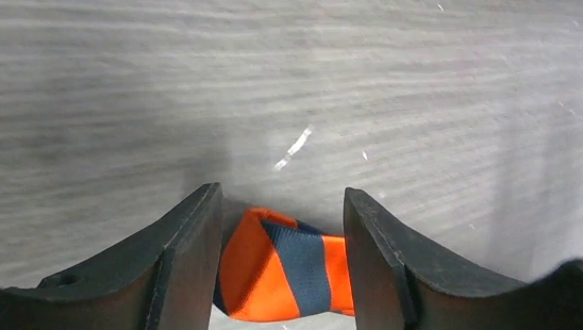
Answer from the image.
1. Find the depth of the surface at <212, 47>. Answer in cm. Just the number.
16.4
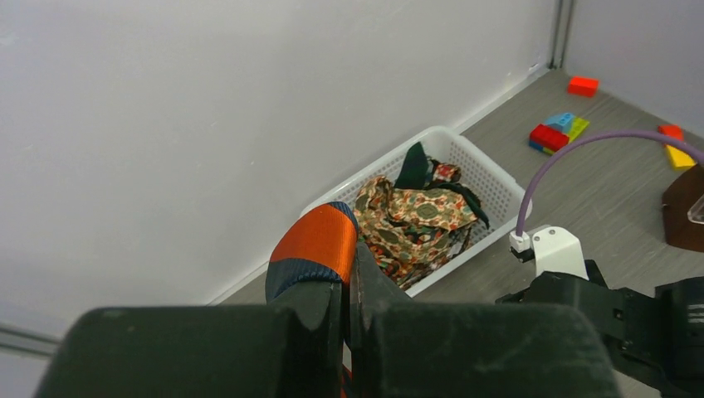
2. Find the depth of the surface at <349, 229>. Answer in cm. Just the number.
12.2
